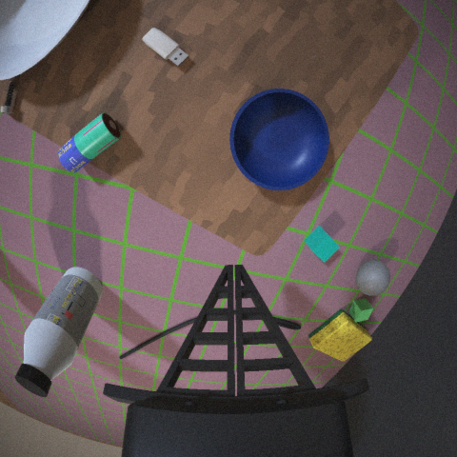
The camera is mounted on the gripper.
> Should the hand be moved left or right to match up with the bottle? Tell me briefly.
The bottle? left.
> Sideways, where's the USB stick compared to the fingertips (centimeters)? Tell me briefly.
5.1 centimeters left, more or less.
> If the end effector travels 3.2 centimeters straight along where it's pointed, does it stop short of the cube located at x=321, y=244?
yes
> Report fingertip-to-battery range. Answer in centimeters. Answer in a sentence.
It's 14.1 centimeters.
